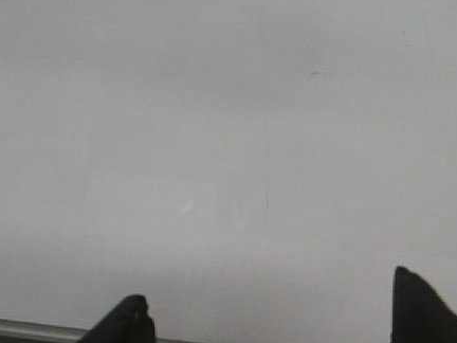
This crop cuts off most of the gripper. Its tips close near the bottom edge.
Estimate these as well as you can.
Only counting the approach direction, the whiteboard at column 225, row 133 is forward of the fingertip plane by 8.9 inches.
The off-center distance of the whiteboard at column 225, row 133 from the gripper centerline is 1.2 inches to the left.
